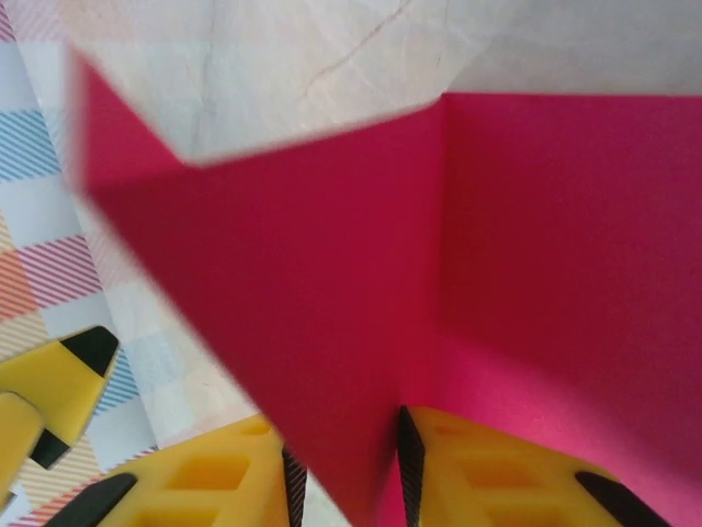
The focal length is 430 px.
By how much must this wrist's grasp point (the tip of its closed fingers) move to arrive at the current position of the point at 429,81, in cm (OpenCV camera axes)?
(1.7, -7.5, 0.1)

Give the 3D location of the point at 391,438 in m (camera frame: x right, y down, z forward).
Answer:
(0.009, 0.036, 0.089)

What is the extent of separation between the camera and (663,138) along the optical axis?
0.063m

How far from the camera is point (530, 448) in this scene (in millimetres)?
69

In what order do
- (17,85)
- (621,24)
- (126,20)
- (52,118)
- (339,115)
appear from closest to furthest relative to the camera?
(621,24), (339,115), (126,20), (52,118), (17,85)

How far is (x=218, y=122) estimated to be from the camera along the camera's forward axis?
6.89 inches

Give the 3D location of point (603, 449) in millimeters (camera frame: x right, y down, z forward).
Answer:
(50, 36, 83)

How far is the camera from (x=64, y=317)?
0.603 m

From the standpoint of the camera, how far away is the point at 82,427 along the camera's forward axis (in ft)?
0.742

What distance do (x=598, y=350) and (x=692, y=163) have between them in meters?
0.035

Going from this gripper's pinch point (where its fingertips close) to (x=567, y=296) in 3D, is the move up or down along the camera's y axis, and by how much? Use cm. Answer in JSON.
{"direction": "up", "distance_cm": 2.9}

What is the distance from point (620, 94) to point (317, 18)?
0.079 m

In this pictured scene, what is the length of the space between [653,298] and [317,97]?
96mm

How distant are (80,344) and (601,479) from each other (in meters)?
0.235

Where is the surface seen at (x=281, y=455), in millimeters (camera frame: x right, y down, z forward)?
(-10, 31, 69)

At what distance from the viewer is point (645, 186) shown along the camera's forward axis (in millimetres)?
65

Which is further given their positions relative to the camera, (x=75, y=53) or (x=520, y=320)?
(x=75, y=53)

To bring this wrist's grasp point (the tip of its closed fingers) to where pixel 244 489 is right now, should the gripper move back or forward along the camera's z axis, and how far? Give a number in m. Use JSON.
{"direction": "back", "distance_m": 0.033}

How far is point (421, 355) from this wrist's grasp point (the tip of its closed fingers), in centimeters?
2.2

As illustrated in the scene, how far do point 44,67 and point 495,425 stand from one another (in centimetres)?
52.5

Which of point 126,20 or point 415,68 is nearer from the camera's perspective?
point 415,68

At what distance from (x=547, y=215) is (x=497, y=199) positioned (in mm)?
11

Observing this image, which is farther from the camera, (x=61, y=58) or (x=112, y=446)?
(x=112, y=446)

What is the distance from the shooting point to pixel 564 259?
7.8 centimetres

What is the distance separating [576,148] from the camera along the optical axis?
7.2cm

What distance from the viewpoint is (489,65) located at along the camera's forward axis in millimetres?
82

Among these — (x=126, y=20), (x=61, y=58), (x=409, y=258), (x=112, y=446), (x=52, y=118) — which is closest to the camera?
(x=409, y=258)
